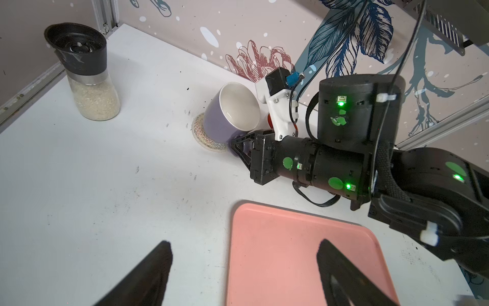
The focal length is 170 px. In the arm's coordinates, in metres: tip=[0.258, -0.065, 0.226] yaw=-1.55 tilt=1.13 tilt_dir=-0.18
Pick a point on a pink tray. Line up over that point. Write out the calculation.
Pink tray: pixel (277, 237)
Going straight down, the gripper lands at: (185, 268)
Offset right in the image ~ 0.165 m
Offset up in the image ~ 0.051 m
Image right, in the arm's axes = (cos(yaw), sin(yaw)) = (cos(-1.55), sin(-1.55)) = (0.021, -1.000)
Image up, in the arm's axes = (-sin(yaw), cos(yaw)) = (1.000, 0.021)
Move = offset right * image right + offset up * image up = 0.165 * (0.021, -1.000) + 0.051 * (1.000, 0.021) = (0.054, -0.164) m
New position = tip + move = (0.258, -0.065) + (0.054, -0.164) = (0.312, -0.229) m
Length of the move = sqrt(0.054**2 + (-0.164)**2) = 0.173 m
Already lined up (within 0.02 m)? 0.173 >= 0.02, so no
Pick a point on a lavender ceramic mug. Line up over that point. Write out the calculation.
Lavender ceramic mug: pixel (226, 120)
Going straight down, the gripper lands at: (185, 268)
Offset right in the image ~ 0.015 m
Offset up in the image ~ 0.191 m
Image right, in the arm's axes = (cos(yaw), sin(yaw)) = (cos(-1.55), sin(-1.55)) = (0.021, -1.000)
Image up, in the arm's axes = (-sin(yaw), cos(yaw)) = (1.000, 0.021)
Move = offset right * image right + offset up * image up = 0.015 * (0.021, -1.000) + 0.191 * (1.000, 0.021) = (0.191, -0.011) m
New position = tip + move = (0.258, -0.065) + (0.191, -0.011) = (0.449, -0.076) m
Length of the move = sqrt(0.191**2 + (-0.011)**2) = 0.191 m
Already lined up (within 0.02 m)? 0.191 >= 0.02, so no
